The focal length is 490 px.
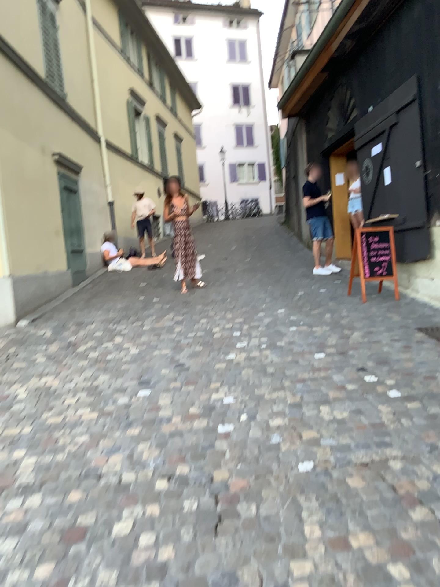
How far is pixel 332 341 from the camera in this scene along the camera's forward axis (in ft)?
15.3

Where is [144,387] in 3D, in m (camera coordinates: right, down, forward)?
(-0.59, 0.79, 3.82)

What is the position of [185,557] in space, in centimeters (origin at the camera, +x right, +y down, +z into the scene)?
(-13, 109, 196)

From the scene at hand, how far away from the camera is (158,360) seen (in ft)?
14.7

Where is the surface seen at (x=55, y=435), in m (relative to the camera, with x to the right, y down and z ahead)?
(-1.05, 0.95, 3.12)

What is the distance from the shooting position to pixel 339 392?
350 centimetres

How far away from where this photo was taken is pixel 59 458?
2822 mm

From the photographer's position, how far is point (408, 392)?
11.2ft

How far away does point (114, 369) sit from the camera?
4.29 metres

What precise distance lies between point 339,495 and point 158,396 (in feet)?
5.54

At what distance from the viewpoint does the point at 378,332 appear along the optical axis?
4836 mm

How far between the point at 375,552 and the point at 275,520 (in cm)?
44

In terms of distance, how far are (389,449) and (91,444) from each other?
1.74 meters

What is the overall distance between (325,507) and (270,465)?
0.44 metres

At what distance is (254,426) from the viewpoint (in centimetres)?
306

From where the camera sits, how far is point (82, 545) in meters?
2.07

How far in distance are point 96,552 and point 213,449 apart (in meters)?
0.93
